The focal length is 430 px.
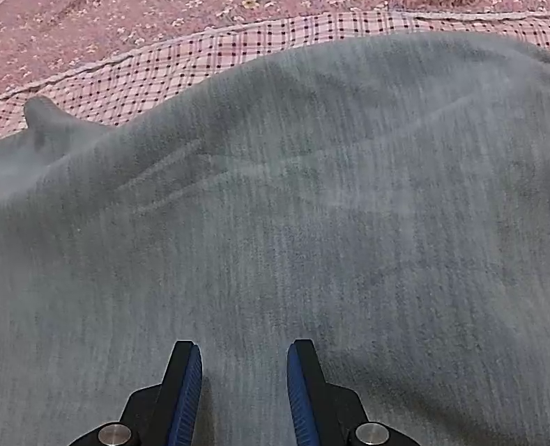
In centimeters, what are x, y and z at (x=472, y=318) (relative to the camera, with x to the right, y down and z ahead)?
(5.2, 2.4, 10.2)

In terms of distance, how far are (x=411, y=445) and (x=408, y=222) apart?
0.066 meters

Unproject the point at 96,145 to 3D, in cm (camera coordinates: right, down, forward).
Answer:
(-7.2, -3.2, 16.3)

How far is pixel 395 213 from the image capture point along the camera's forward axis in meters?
0.124

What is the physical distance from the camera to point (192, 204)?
0.148m

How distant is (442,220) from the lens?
0.385 feet

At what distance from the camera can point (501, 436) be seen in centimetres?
8.8

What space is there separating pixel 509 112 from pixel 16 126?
271 millimetres

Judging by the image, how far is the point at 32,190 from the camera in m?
0.167

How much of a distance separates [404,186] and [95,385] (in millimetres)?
118

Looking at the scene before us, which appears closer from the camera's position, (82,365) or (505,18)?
(82,365)

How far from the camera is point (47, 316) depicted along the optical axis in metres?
0.144

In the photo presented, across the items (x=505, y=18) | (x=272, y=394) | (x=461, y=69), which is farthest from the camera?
(x=505, y=18)

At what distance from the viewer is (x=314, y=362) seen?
0.338ft

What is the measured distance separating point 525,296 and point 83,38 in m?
0.331

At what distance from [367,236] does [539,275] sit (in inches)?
2.08

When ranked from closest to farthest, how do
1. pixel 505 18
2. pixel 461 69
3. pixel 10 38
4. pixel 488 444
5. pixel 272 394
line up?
pixel 488 444 < pixel 272 394 < pixel 461 69 < pixel 505 18 < pixel 10 38

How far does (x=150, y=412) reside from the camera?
0.083 metres

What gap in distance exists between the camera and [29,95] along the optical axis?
0.862ft

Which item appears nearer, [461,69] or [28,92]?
[461,69]

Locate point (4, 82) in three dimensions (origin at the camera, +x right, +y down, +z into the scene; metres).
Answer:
(-0.222, -0.121, 0.293)

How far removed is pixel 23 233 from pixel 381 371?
15.3cm

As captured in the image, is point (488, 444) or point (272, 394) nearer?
point (488, 444)
